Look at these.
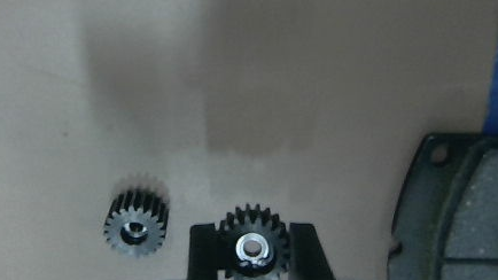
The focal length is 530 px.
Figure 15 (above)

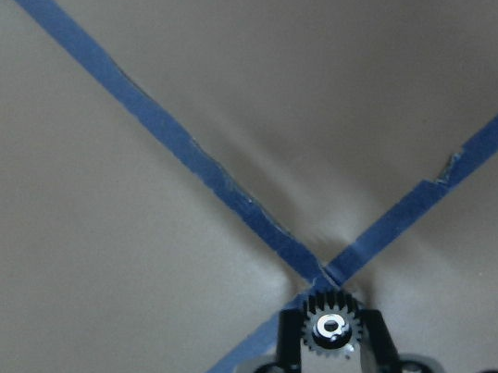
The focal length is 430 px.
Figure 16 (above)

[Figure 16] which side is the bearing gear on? right
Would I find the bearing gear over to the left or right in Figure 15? left
